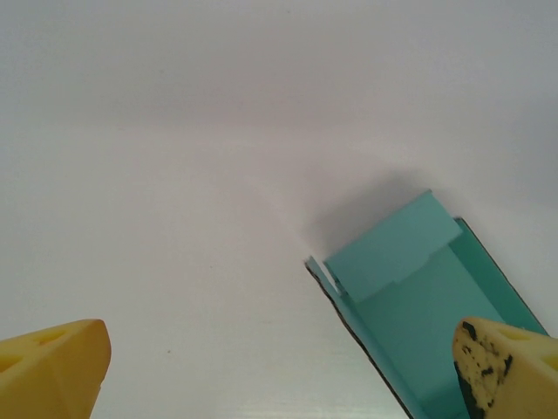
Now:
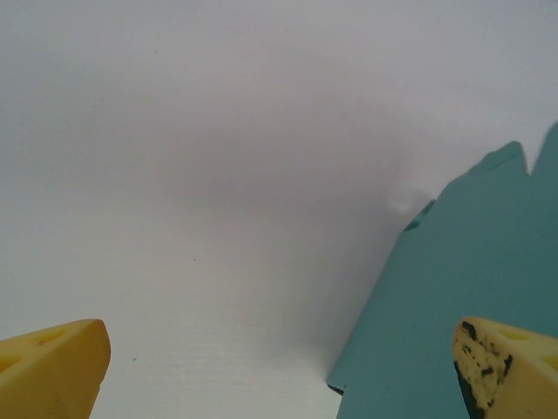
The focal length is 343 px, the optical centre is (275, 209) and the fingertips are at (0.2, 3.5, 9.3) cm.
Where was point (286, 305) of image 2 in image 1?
[295, 303]
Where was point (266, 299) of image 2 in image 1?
[276, 298]
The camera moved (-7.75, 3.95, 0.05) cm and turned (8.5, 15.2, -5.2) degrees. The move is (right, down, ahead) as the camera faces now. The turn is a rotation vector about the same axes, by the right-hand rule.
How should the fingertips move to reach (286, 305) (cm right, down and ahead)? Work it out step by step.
Same point in image 1: (295, 303)
Lens distortion: small
Corrected for the turn = (295, 303) rotated by (-8.5, -15.2, 5.2) degrees = (190, 361)
Parallax in x = 190 − 286 = -96 px
Pixels from centre = 190 − 275 = -85 px
Depth = (focal length × move right − pixels from centre × move ahead) / parallax = (343 × (-7.75) − (-85) × 0.05) / (-96) = (-2658.25 − (-4.25)) / (-96) = -2654 / (-96) = 27.6 cm
Right of the camera = (x − centre x) × depth / focal length = (286 − 275) × 27.6 / 343 = 0.9 cm
Down from the camera = (y − centre y) × depth / focal length = (305 − 209) × 27.6 / 343 = 7.7 cm
From the fingertips = (right, down, depth) − fingertips = (0.9, 7.7, 27.6) − (0.2, 3.5, 9.3) = (0.7, 4.2, 18.3) cm
Between the fingers? no
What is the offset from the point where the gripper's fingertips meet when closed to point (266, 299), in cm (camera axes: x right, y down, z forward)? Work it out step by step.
Same point in image 1: (276, 298)
Lens distortion: small
Corrected for the turn = (276, 298) rotated by (-8.5, -15.2, 5.2) degrees = (169, 355)
Parallax in x = 169 − 266 = -97 px
Pixels from centre = 169 − 275 = -106 px
Depth = (focal length × move right − pixels from centre × move ahead) / parallax = (343 × (-7.75) − (-106) × 0.05) / (-97) = (-2658.25 − (-5.3)) / (-97) = -2652.95 / (-97) = 27.3 cm
Right of the camera = (x − centre x) × depth / focal length = (266 − 275) × 27.3 / 343 = -0.7 cm
Down from the camera = (y − centre y) × depth / focal length = (299 − 209) × 27.3 / 343 = 7.2 cm
From the fingertips = (right, down, depth) − fingertips = (-0.7, 7.2, 27.3) − (0.2, 3.5, 9.3) = (-0.9, 3.7, 18.0) cm
Between the fingers? no
